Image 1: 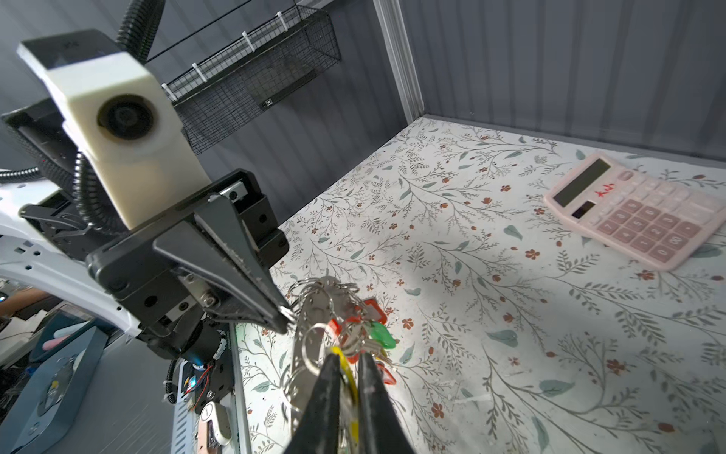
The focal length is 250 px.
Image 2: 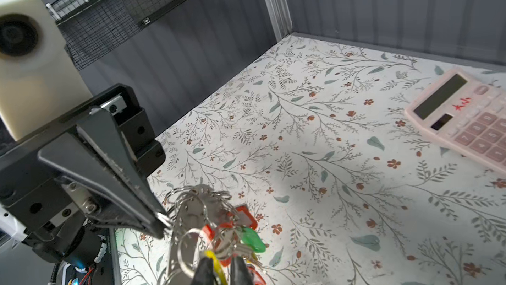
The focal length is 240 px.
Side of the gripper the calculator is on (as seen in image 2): right
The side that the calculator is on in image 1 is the right.
